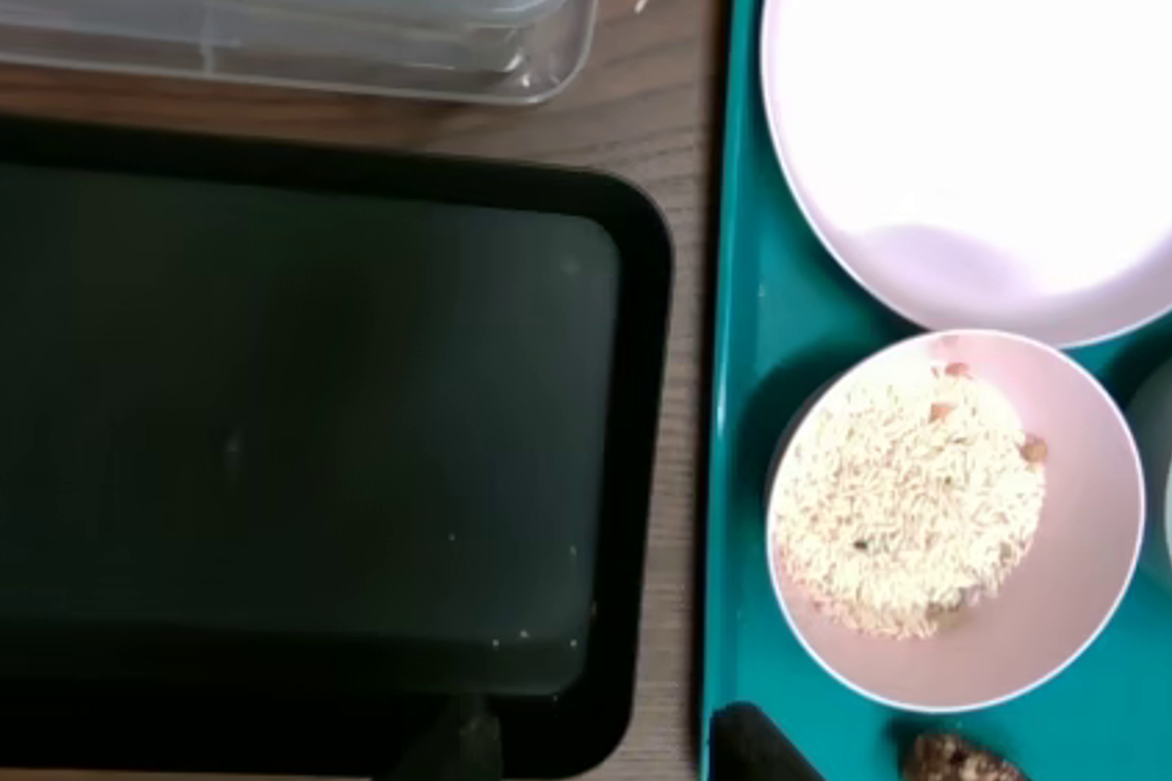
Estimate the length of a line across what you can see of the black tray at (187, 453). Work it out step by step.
Physical span ~ 20.0 cm
Opposite edges: (180, 767), (195, 136)
Span in pixels = sqrt((195 - 180)**2 + (767 - 136)**2) = 631 px
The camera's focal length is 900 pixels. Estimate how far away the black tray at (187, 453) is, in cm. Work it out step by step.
Depth = focal length * physical span / span in pixels = 900 * 20.0 / 631 = 28.5 cm
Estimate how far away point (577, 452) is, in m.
0.30
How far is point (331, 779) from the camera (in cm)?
29.7
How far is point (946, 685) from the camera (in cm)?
29.3
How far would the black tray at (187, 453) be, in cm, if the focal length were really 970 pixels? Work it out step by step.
Depth = focal length * physical span / span in pixels = 970 * 20.0 / 631 = 30.7 cm
